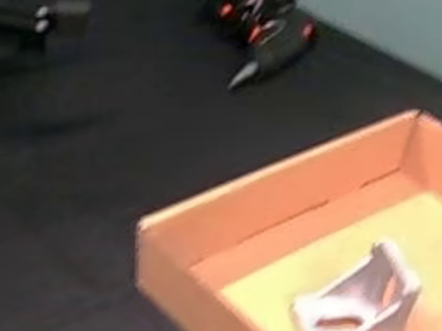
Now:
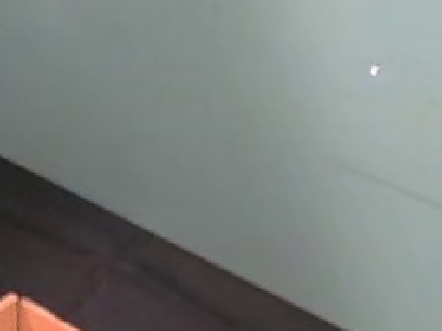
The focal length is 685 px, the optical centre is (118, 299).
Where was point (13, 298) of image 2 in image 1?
[414, 113]
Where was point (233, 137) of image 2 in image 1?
out of view
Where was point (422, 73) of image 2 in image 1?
out of view
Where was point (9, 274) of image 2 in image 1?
hidden
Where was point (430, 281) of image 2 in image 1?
out of view
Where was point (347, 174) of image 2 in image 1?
out of view
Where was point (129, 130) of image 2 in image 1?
out of view
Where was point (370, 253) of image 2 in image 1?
out of view
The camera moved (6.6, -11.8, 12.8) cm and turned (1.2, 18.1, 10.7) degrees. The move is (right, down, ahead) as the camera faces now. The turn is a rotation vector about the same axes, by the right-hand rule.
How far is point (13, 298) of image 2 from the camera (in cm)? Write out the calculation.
Same point in image 1: (414, 113)
Lens distortion: small
Corrected for the turn = (414, 113) rotated by (-1.2, -18.1, -10.7) degrees = (147, 113)
Shift in y = 113 − 298 = -185 px
Pixels from centre = 113 − 299 = -186 px
Depth = (focal length × move down − pixels from centre × move ahead) ÷ shift = (685 × (-11.8) − (-186) × 12.8) ÷ (-185) = (-8083 − (-2380.8)) ÷ (-185) = -5702.2 ÷ (-185) = 30.8 cm
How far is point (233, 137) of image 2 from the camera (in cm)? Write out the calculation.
Same point in image 1: out of view, so can't triangulate
Depth ≈ 66.8 cm
